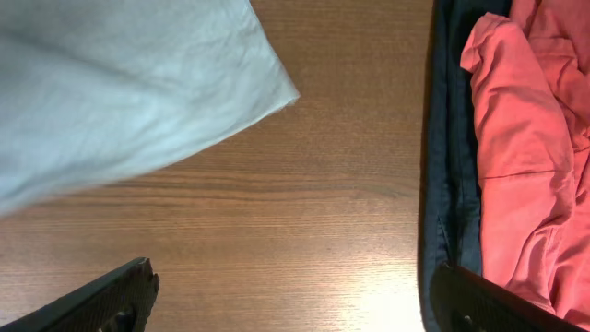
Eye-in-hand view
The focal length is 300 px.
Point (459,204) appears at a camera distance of 31.0 centimetres.
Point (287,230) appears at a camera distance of 31.9 centimetres.
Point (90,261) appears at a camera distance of 30.1 centimetres.
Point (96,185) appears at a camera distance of 30.0 centimetres.
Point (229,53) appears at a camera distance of 31.1 centimetres.
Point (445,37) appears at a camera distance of 32.2 centimetres.
